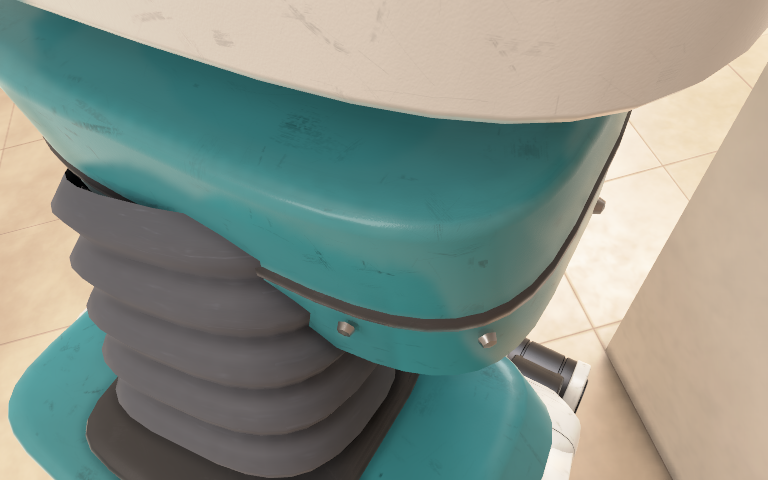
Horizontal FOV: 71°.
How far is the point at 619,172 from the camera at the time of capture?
134.0 cm

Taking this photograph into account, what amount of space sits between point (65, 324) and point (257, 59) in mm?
1408

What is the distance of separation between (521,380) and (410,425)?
0.074 m

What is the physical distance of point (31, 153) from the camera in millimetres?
1631

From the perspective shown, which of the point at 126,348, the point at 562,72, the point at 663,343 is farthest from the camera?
the point at 663,343

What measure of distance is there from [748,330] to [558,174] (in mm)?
641

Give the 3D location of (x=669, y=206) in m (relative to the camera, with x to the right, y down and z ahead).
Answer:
(0.669, -0.079, 1.268)

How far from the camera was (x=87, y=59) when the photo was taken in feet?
0.673

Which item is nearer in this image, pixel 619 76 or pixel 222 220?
pixel 619 76

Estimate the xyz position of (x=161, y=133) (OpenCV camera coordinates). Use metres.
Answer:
(-0.074, -0.035, 0.179)

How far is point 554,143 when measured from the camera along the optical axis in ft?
0.515

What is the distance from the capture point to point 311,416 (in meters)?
0.251

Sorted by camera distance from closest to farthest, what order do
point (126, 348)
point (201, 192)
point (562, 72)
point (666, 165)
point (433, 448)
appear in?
point (562, 72), point (201, 192), point (126, 348), point (433, 448), point (666, 165)

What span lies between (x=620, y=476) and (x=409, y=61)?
107.3cm

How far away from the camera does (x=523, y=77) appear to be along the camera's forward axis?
7.5 centimetres

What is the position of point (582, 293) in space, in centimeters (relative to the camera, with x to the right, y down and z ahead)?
(42.9, 11.6, 116.8)

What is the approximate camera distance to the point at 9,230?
146.3 cm

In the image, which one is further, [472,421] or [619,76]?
[472,421]

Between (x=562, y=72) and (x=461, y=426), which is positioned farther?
(x=461, y=426)

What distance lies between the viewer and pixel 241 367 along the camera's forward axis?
0.234 metres

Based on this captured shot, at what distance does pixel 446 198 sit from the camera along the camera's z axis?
0.150 m

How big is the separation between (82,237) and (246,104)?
0.139 meters

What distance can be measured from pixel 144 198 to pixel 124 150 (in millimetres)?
37
